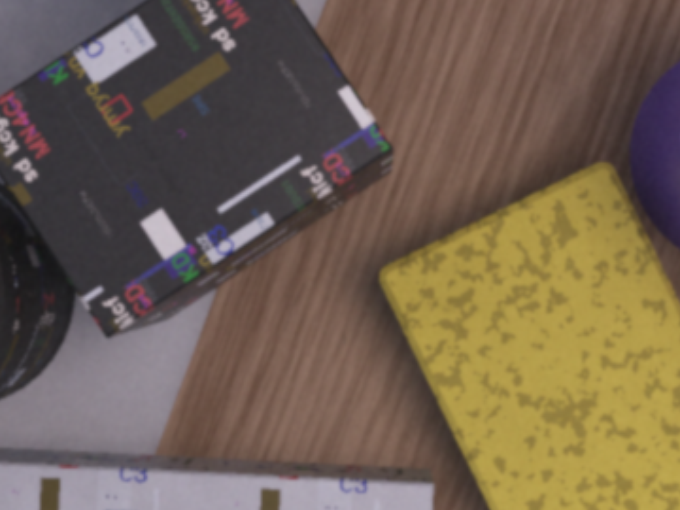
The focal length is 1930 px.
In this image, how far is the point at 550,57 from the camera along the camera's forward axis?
578 millimetres

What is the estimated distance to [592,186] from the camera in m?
0.540

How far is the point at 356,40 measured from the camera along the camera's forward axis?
579 millimetres

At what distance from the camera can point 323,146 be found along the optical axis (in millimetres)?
450

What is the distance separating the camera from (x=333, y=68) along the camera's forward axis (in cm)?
45.0

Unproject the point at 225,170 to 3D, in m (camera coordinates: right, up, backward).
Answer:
(-0.027, 0.020, -0.450)

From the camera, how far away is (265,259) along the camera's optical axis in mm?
580

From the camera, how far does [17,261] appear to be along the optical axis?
49.7 cm

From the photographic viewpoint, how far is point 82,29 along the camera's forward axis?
583mm

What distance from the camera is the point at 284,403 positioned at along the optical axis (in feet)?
1.903

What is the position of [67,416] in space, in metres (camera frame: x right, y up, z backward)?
(-0.082, -0.049, -0.583)
